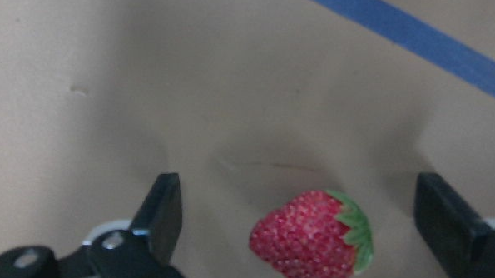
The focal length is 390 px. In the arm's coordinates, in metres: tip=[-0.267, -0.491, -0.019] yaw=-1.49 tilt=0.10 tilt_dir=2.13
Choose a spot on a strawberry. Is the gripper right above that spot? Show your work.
Strawberry: pixel (315, 240)
Going straight down, the gripper lands at: (296, 183)
Offset right in the image ≈ 0.008 m
Offset up in the image ≈ -0.002 m
Image right, in the arm's axes = (cos(yaw), sin(yaw)) = (cos(-1.49), sin(-1.49)) = (0.081, -0.997)
Image up, in the arm's axes = (-sin(yaw), cos(yaw)) = (0.997, 0.081)
Move = offset right × image right + offset up × image up = 0.008 × (0.081, -0.997) + (-0.002) × (0.997, 0.081) = (-0.001, -0.008) m
Target = tip + move = (-0.267, -0.491) + (-0.001, -0.008) = (-0.268, -0.499) m
Distance to move = √((-0.001)² + (-0.008)²) = 0.008 m
Lined up (within 0.02 m)? 0.008 < 0.02, so yes
